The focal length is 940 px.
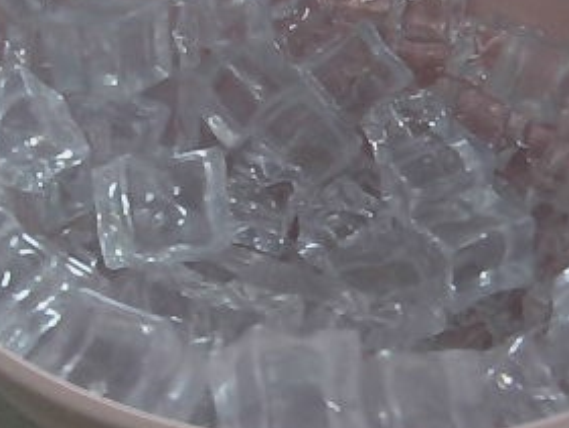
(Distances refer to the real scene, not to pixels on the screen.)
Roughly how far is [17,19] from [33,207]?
58mm

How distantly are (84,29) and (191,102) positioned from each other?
0.108 feet

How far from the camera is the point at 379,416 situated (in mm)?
163

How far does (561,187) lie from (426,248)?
41 mm

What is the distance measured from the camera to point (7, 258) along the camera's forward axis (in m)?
0.164

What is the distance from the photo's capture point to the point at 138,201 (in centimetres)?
20.2

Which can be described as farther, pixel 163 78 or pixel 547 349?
pixel 163 78

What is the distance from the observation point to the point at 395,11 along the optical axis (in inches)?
10.77

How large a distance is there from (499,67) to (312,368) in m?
0.130

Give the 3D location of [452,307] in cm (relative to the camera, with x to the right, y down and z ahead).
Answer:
(3.9, 2.2, 21.9)

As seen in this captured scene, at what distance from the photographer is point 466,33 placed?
0.269 meters

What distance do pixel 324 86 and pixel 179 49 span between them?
0.041 meters

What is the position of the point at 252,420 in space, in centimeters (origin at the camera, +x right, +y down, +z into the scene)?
(-0.5, 3.4, 15.6)

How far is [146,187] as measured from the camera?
204 mm

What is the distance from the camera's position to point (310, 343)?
167 mm

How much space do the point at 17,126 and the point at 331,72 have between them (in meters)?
0.095

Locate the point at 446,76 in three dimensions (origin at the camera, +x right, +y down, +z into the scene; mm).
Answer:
(46, -39, 268)

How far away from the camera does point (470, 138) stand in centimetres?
24.9

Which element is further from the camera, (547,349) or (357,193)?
(357,193)

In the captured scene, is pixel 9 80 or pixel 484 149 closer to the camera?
pixel 9 80

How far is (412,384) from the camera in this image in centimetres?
16.9
